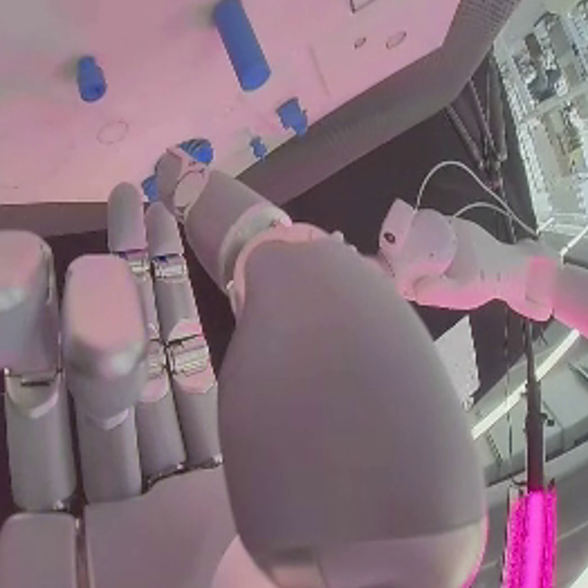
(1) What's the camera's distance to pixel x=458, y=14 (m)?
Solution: around 0.257 metres
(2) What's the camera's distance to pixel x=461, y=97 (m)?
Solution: around 0.729 metres
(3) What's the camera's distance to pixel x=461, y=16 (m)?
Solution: around 0.263 metres
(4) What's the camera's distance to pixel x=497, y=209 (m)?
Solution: around 0.728 metres
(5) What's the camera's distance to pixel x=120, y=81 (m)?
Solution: around 0.141 metres
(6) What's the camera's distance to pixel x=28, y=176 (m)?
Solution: around 0.155 metres
